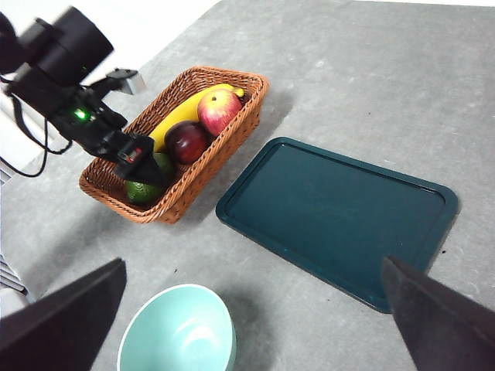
quick one: wrist camera frame, up or down for the fingers to point at the bowl at (x=181, y=331)
Down.
What's the forward offset of the bowl at (x=181, y=331) from the fingertips along the tool axis?
7.9 inches.
Which direction, left or right, aligns the end effector with the bowl at (x=181, y=331)?
Left.
